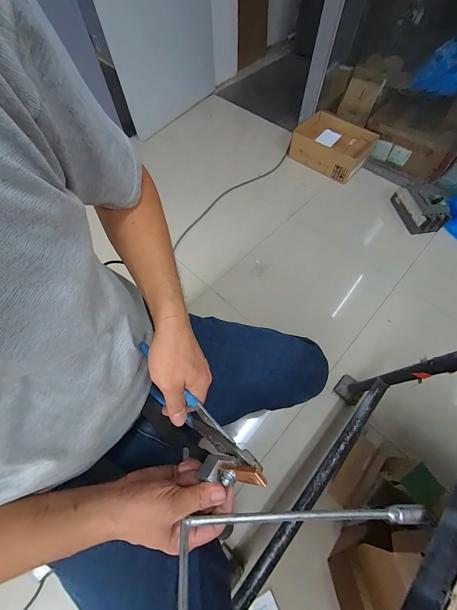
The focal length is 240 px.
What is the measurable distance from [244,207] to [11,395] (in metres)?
1.571

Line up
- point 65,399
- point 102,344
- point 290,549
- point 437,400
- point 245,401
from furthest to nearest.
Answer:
point 437,400
point 290,549
point 245,401
point 102,344
point 65,399

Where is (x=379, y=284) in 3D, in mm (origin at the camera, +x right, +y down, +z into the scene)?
(748, -103, 1204)

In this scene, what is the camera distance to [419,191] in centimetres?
109.0

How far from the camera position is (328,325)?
147.5 cm

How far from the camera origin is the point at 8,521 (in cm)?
24.4

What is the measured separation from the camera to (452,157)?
3.880 feet

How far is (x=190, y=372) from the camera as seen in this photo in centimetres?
26.9

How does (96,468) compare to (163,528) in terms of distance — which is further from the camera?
(96,468)

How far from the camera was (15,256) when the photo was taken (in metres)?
0.151

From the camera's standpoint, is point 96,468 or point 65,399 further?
point 96,468

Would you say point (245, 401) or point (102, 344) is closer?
point (102, 344)

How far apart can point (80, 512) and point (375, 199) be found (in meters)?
1.556

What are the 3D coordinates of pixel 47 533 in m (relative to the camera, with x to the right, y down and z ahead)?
(-0.178, 0.224, 0.239)

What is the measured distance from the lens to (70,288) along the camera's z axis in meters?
0.187

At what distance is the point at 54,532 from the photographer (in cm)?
24.0

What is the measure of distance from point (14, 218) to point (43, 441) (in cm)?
19.6

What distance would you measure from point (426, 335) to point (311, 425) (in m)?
0.703

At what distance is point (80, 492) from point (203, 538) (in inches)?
5.77

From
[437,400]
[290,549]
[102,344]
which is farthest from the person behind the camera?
[437,400]

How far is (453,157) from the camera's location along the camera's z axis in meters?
1.179

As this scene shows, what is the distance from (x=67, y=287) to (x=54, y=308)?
0.059ft

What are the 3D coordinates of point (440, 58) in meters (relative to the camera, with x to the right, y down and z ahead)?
(0.881, -1.024, 1.014)
